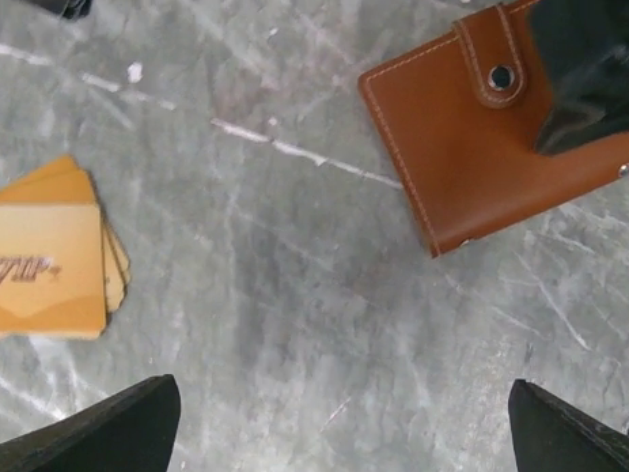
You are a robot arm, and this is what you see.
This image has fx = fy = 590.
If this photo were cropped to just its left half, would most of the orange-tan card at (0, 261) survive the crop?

yes

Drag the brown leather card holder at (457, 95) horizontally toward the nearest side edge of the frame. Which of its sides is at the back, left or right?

left

